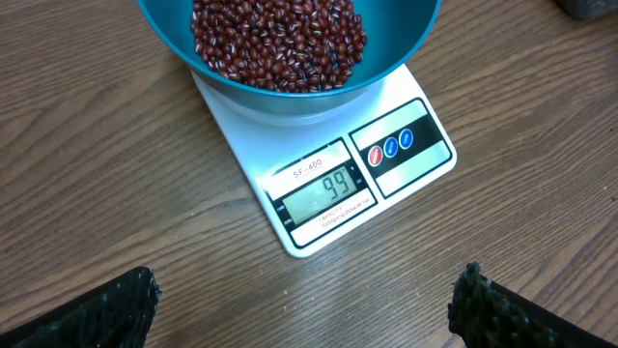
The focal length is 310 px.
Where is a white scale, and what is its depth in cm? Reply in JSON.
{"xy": [338, 162], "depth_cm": 22.8}
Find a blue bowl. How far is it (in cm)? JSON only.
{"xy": [398, 19], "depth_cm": 20.9}
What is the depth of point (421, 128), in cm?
24.2
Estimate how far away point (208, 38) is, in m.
0.201
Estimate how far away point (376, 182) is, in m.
0.231
